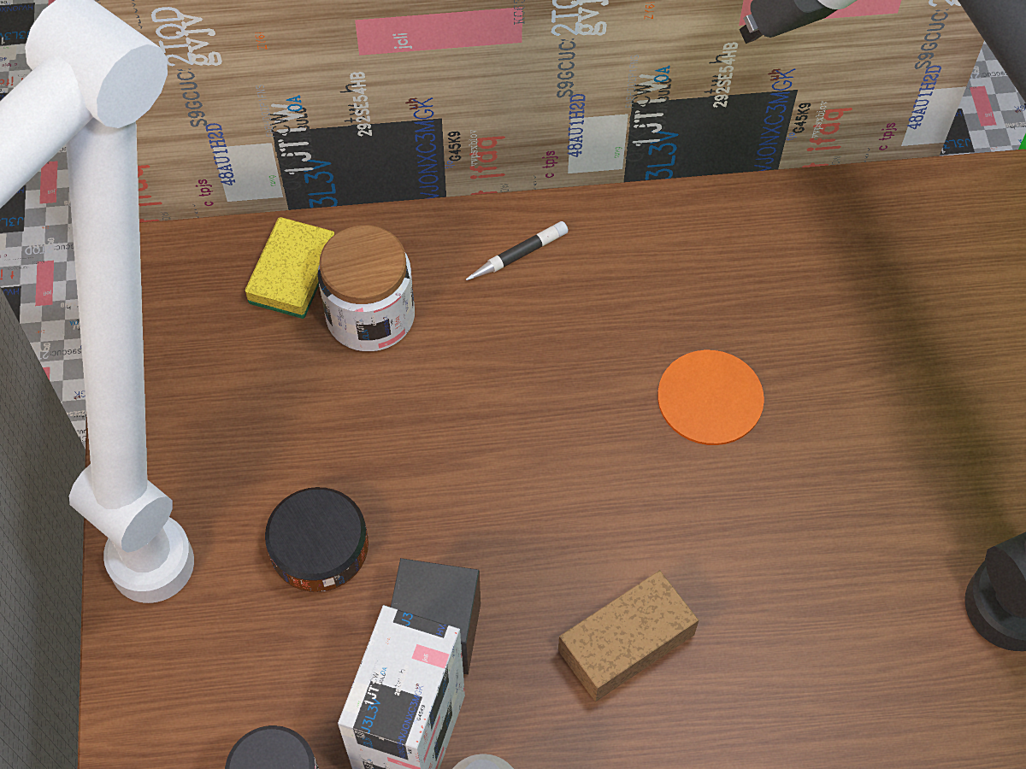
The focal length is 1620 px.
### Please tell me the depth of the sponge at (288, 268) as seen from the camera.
4.9 feet

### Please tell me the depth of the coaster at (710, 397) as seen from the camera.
4.8 feet

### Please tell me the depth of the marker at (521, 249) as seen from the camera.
5.0 feet

